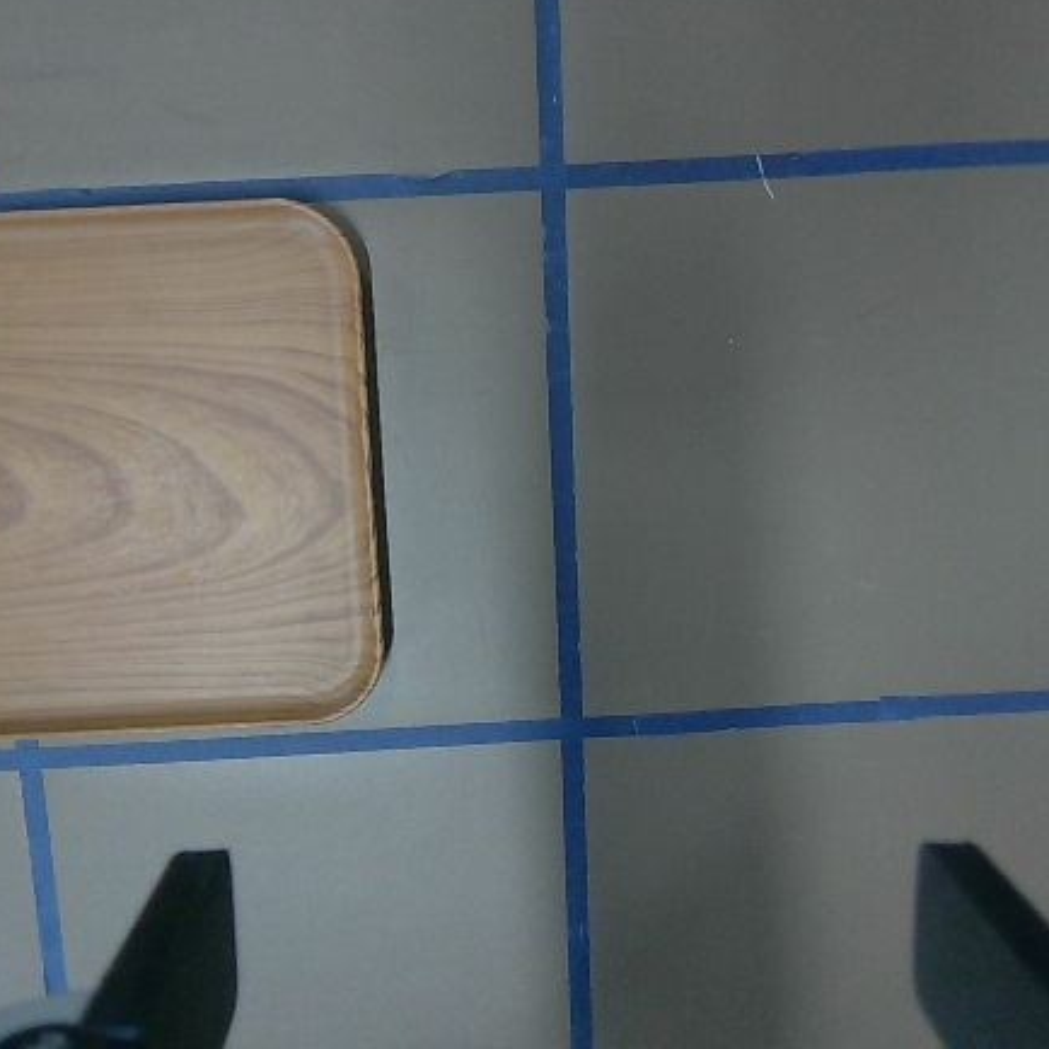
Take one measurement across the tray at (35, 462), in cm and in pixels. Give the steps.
Actual size: about 22.5 cm
Edges: (21, 214), (44, 731)
Size in the image = sqrt((44 - 21)^2 + (731 - 214)^2) = 518 px
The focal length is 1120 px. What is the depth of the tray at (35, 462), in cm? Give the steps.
Depth = focal length * actual size / size in the image = 1120 * 22.5 / 518 = 48.6 cm
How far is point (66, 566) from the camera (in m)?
0.487
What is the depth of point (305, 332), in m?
0.471
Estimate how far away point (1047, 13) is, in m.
0.457
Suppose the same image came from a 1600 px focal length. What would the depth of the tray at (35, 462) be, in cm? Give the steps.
Depth = focal length * actual size / size in the image = 1600 * 22.5 / 518 = 69.5 cm
